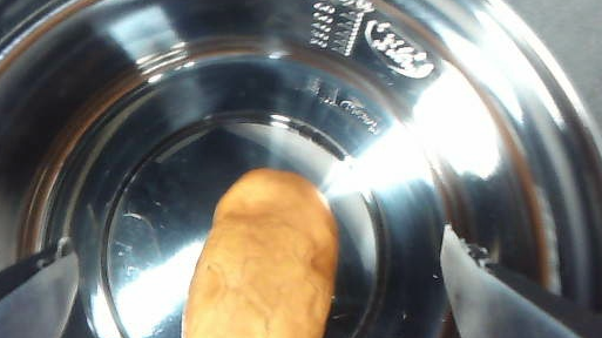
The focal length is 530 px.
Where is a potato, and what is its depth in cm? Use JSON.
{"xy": [261, 288], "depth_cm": 17.9}
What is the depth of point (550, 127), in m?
0.161
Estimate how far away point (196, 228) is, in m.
0.264
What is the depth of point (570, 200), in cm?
15.9
